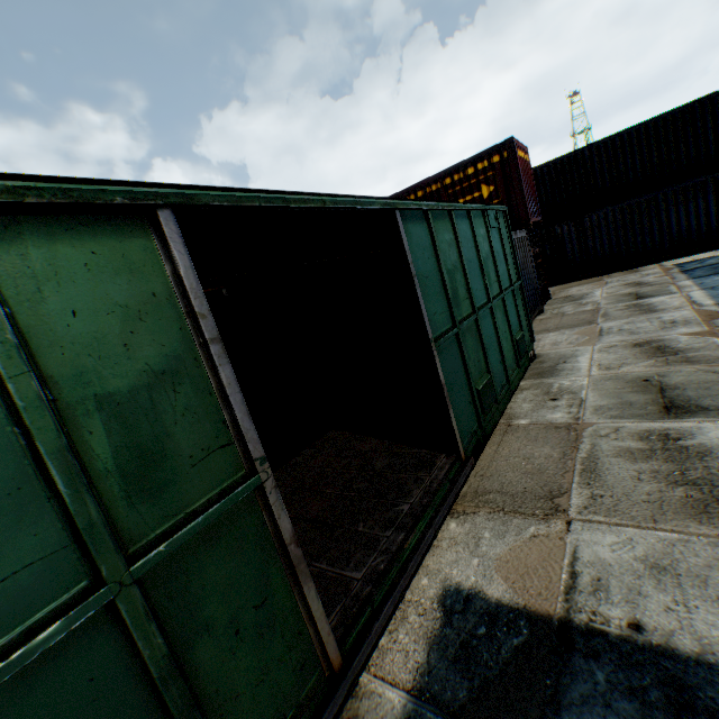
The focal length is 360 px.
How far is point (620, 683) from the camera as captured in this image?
7.14ft

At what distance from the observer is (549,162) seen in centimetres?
1792

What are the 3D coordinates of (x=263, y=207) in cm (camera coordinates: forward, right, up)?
(243, -65, 103)

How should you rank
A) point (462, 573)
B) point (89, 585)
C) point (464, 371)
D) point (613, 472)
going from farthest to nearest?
point (464, 371)
point (613, 472)
point (462, 573)
point (89, 585)

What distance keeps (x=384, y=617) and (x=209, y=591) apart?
5.00 ft

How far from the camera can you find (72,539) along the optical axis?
4.75ft

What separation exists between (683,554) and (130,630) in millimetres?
3776

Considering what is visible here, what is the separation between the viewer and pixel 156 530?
169 cm

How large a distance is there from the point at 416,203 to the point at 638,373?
4.92 meters

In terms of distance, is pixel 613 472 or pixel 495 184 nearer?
pixel 613 472

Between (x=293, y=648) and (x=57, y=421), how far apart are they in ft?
6.19

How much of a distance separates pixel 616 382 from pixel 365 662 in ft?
18.8

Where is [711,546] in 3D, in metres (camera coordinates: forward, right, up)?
(2.82, 2.77, -1.47)

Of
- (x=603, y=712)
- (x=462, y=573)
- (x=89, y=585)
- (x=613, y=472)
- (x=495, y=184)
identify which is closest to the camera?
(x=89, y=585)

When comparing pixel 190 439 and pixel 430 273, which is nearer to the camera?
pixel 190 439

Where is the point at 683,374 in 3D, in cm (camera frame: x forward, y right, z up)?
(558, 503, -24)

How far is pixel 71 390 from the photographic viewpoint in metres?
1.51

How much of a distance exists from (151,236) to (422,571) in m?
3.52

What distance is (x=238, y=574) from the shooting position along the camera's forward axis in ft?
6.51

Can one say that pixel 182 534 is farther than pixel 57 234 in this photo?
Yes

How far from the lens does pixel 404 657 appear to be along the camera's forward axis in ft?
8.87

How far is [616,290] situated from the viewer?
1297 cm

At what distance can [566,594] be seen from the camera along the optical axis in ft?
9.18
